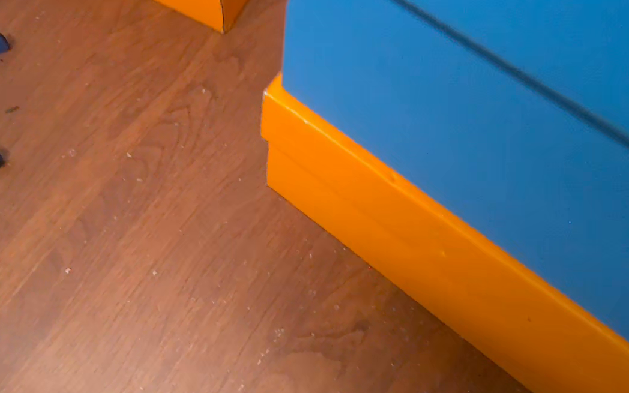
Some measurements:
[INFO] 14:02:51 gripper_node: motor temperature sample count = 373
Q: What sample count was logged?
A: The logged sample count was 373.
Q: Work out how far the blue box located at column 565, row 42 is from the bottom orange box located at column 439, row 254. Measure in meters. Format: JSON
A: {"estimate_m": 0.113}
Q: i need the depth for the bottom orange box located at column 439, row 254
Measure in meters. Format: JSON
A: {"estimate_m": 0.190}
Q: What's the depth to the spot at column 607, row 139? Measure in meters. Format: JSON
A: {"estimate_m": 0.103}
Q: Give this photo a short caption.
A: Blue and orange boxes on wood
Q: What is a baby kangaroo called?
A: A joey
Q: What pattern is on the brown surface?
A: Wood grain
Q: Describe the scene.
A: A large blue box-like object sits on top of an orange box on a brown wood-grain surface dotted with small specks. Part of another orange object shows at the top edge, and small dark items peek in at the left.
